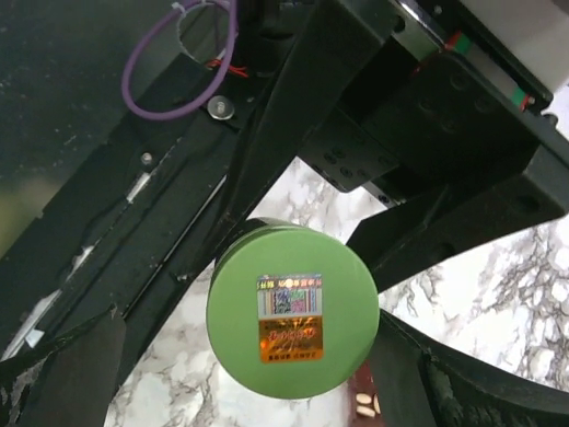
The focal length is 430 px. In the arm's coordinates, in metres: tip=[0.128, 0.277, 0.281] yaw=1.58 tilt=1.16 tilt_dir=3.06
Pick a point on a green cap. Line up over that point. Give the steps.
Green cap: pixel (292, 307)
Spot straight below the gripper: (241, 321)
Error right in the image ≈ 0.008 m
Error up in the image ≈ -0.001 m
Image right, in the arm's axes = (cos(yaw), sin(yaw)) = (cos(1.58), sin(1.58)) = (-0.009, 1.000)
Image up, in the arm's axes = (-sin(yaw), cos(yaw)) = (-1.000, -0.009)
Move = error right · image right + error up · image up = 0.008 · (-0.009, 1.000) + (-0.001) · (-1.000, -0.009) = (0.001, 0.008) m
New position = tip + move = (0.128, 0.277) + (0.001, 0.008) = (0.129, 0.285) m
Length of the move = √(0.001² + 0.008²) = 0.008 m
Lined up before the move (within 0.02 m)? 0.008 < 0.02, so yes
